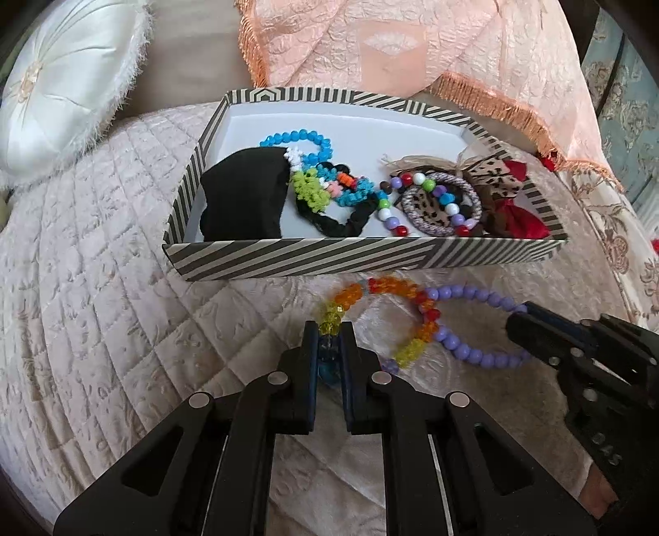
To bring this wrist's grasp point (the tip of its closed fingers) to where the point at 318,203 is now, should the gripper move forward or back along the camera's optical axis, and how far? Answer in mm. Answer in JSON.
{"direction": "forward", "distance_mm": 28}

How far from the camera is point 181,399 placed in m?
0.101

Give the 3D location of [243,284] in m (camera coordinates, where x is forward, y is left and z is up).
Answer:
(0.142, 0.048, -0.008)

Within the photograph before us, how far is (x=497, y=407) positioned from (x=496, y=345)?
0.042m

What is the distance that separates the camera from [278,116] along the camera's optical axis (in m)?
0.251

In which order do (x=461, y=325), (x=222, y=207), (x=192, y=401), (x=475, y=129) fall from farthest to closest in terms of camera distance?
(x=475, y=129)
(x=461, y=325)
(x=222, y=207)
(x=192, y=401)

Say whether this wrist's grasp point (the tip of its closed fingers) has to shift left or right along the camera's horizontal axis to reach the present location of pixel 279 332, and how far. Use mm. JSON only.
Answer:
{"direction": "left", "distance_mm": 24}

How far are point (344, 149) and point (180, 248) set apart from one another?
17.9cm

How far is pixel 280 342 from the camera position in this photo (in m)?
0.127

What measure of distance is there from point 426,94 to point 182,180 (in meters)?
0.382

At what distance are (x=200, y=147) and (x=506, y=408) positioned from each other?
27.9cm

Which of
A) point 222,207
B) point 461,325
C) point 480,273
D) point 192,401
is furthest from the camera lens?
point 480,273

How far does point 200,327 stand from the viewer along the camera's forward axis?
125 millimetres

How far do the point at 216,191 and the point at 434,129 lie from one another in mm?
309

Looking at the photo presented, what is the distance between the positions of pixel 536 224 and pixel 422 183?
12.6cm

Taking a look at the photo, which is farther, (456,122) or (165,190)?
(456,122)

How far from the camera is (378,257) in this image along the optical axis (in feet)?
0.455

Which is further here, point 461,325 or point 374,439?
point 461,325

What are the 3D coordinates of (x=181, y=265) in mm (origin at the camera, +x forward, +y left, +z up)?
(122, 78, 3)

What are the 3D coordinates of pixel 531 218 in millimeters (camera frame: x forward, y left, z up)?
(178, -195, 49)

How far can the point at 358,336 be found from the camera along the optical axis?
0.134m

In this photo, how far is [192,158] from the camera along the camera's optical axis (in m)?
0.147

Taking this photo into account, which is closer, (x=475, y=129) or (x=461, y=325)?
(x=461, y=325)

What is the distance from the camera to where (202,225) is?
128mm

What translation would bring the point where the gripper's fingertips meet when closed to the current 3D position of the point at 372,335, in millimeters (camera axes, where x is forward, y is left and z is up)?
(4, -26, -1)

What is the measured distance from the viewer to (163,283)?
0.136 metres

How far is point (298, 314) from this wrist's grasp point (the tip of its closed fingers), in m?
0.019
